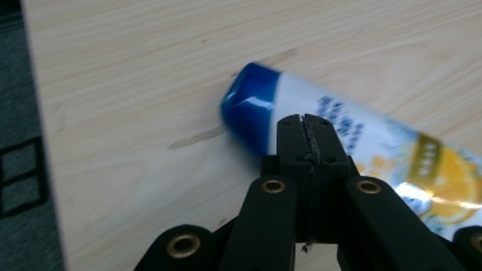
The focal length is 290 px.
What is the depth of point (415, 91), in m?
0.20
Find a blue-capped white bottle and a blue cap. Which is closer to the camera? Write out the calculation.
Blue-capped white bottle: at (461, 191), depth ~ 13.2 cm
Blue cap: at (247, 103), depth ~ 15.2 cm
Depths: 13.2 < 15.2
Closer to the camera: blue-capped white bottle
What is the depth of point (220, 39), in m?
0.21
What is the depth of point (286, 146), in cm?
8.6
